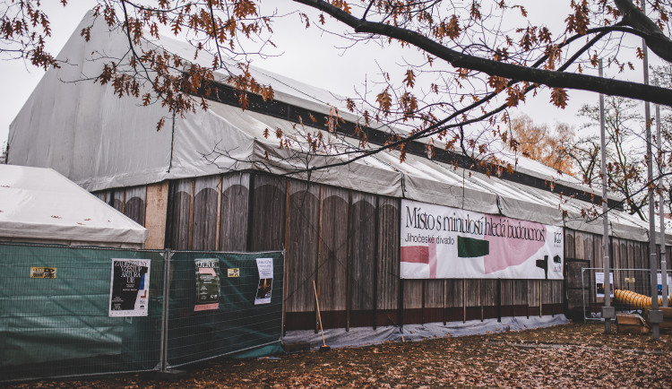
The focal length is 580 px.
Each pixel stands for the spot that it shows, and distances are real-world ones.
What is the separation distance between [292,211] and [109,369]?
477 centimetres

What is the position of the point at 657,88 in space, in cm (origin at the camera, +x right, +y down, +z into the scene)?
(312, -103, 560)

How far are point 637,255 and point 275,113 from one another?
19050 millimetres

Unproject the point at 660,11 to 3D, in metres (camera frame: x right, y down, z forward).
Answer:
(4.05, -2.29, 7.19)

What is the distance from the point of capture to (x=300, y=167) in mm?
11414

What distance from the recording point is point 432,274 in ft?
47.8

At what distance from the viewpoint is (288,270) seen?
11195mm

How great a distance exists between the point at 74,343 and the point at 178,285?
1580mm

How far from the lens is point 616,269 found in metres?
22.3

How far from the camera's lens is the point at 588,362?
10.7m

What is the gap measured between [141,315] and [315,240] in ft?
15.0

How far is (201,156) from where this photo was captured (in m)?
11.9

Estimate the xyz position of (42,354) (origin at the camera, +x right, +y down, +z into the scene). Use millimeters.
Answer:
(-3718, 2027, 7297)

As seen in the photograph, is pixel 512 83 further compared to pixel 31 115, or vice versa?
pixel 31 115

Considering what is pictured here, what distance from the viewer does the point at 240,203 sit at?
1093cm

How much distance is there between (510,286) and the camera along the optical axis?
697 inches

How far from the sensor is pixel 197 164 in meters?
12.0

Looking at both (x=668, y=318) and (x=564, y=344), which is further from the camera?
(x=668, y=318)

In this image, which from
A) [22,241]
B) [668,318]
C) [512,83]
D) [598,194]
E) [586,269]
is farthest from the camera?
[598,194]

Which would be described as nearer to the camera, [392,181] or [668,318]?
[392,181]

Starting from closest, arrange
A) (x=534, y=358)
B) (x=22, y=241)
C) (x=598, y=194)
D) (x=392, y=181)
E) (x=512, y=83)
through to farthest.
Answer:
(x=512, y=83) < (x=22, y=241) < (x=534, y=358) < (x=392, y=181) < (x=598, y=194)

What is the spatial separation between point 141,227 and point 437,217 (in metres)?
7.45

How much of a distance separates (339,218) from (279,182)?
1.84m
